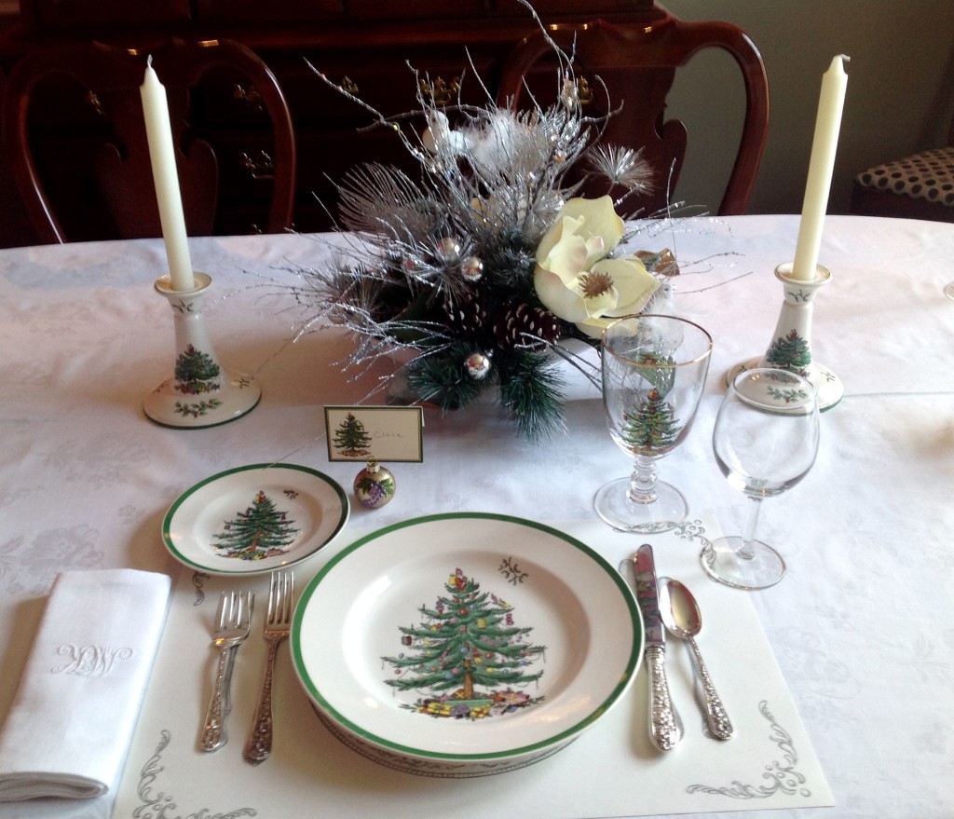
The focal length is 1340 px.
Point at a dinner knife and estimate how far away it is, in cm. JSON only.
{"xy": [654, 654], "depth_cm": 102.9}
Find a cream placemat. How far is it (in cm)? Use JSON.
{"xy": [525, 790], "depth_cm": 94.3}
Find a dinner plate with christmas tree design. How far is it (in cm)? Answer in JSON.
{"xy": [466, 645], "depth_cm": 105.3}
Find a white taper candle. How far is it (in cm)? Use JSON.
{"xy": [166, 181], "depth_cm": 127.4}
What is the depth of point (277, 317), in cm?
154.9
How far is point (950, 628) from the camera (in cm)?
106.8
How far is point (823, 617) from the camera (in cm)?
108.3
